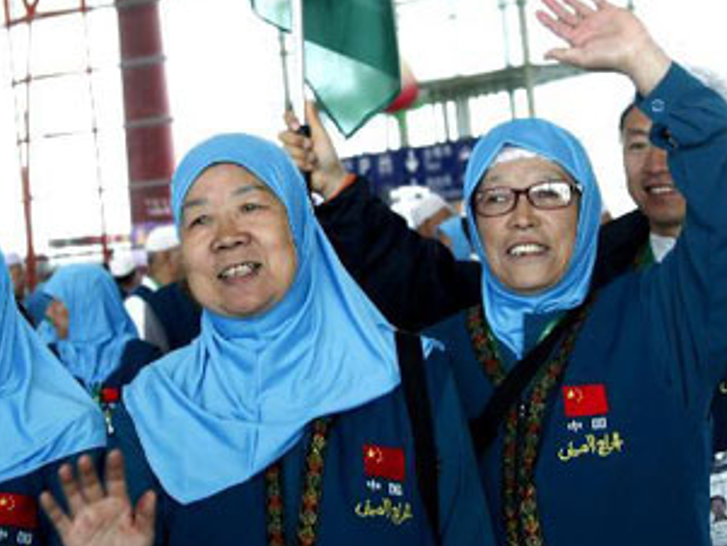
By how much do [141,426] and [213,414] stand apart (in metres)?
0.11

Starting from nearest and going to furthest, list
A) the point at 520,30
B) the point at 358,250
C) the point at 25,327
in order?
1. the point at 25,327
2. the point at 358,250
3. the point at 520,30

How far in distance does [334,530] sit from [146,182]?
15.6m

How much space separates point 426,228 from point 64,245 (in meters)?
10.9

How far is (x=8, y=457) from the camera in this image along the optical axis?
2.18m

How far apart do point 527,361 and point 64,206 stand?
1595 centimetres

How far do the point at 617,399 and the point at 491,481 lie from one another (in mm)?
226

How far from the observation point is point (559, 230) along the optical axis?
2.45 metres

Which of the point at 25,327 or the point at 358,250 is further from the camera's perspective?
the point at 358,250

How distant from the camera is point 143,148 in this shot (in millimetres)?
17348

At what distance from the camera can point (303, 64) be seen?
3.18 meters

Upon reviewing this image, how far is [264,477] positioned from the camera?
214 cm

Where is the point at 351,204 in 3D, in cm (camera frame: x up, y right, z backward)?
(15, -3, -327)

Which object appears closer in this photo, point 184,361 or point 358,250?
point 184,361

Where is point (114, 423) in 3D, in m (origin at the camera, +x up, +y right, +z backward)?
(-0.23, -0.37, -2.25)

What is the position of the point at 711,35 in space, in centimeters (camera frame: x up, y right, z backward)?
(230, 336, -1503)

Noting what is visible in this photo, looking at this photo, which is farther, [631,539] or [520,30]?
[520,30]

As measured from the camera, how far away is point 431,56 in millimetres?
13486

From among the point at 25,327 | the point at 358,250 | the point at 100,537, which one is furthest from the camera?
the point at 358,250

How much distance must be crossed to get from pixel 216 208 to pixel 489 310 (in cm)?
51

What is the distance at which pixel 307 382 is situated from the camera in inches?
85.8

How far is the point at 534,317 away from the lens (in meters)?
2.44

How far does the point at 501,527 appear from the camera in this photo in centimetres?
229
